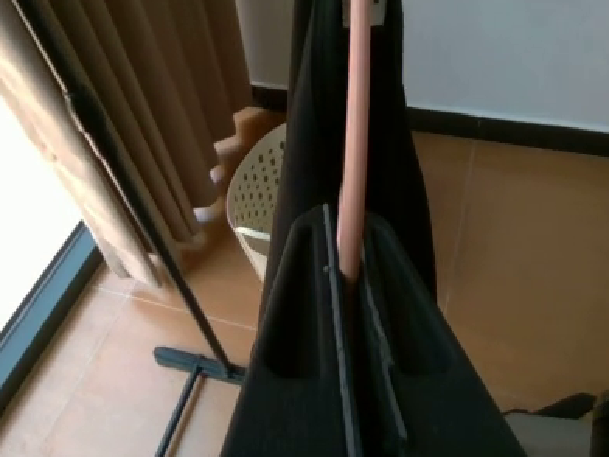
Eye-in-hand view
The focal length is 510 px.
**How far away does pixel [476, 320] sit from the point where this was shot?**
Approximately 1.24 m

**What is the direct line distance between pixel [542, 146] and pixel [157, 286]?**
Approximately 1.25 m

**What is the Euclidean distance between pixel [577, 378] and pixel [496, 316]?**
Approximately 0.22 m

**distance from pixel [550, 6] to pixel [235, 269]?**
Approximately 1.08 m

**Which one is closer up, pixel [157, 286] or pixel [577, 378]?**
Pixel [577, 378]

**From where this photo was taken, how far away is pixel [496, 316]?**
Approximately 1.25 m

